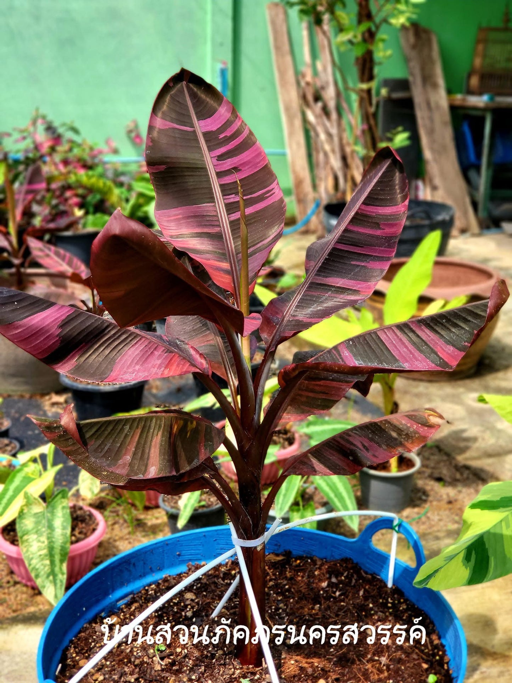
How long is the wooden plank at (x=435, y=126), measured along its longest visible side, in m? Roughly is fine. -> That's around 1.07 meters.
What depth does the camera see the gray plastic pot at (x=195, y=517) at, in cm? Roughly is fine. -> About 225 centimeters from the camera.
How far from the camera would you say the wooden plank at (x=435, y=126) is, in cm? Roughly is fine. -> It's about 495 centimeters away.
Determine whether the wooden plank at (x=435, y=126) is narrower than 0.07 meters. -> No
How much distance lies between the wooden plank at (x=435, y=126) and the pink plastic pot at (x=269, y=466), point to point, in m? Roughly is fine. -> Just about 2.98 meters.
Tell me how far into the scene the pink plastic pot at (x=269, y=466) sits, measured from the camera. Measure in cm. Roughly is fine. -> It's 245 centimeters away.
